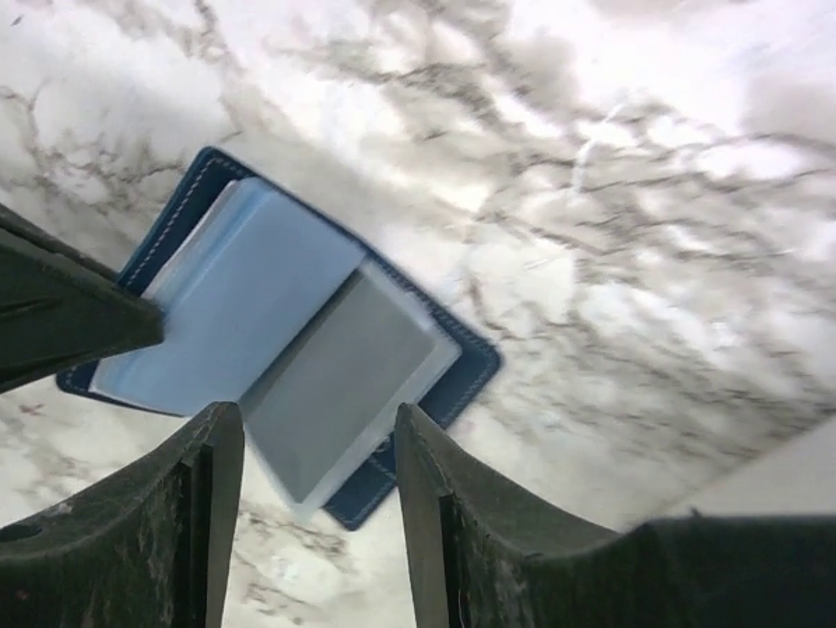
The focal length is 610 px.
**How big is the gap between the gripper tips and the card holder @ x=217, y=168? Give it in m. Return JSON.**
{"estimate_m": 0.092}

